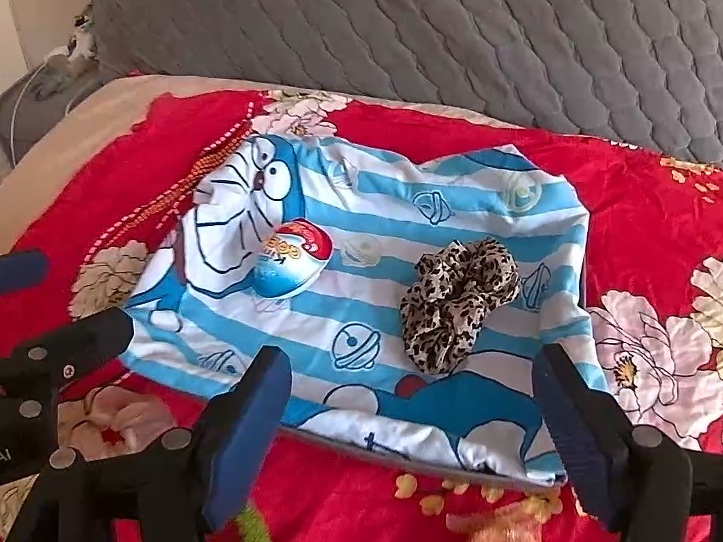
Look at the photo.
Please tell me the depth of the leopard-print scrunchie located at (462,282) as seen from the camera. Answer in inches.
approximately 11.9 inches

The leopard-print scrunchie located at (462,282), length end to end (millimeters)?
approximately 103 millimeters

